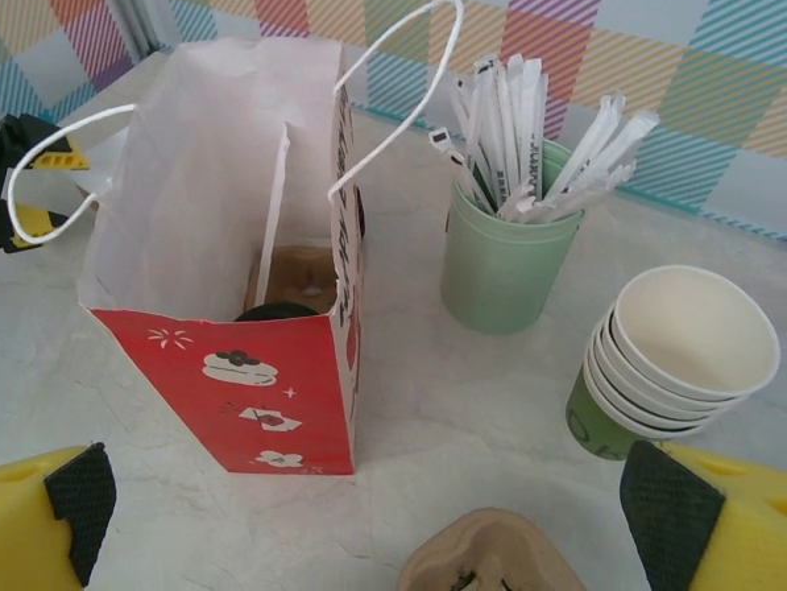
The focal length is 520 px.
Question: Do we move right or left to line up with the bag at column 231, row 174?
Answer: Left.

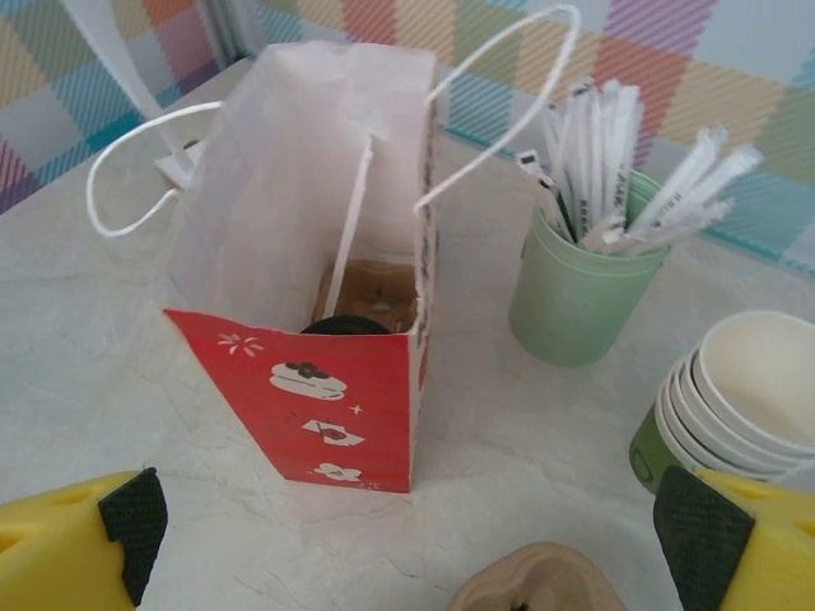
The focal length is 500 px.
Question: Do we move right or left to line up with the bag at column 312, row 178?
Answer: Left.

